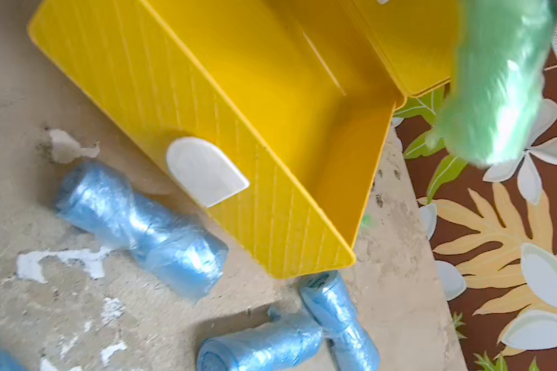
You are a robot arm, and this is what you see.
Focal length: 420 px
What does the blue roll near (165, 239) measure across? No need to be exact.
approximately 3 cm

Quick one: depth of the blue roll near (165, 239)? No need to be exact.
approximately 26 cm

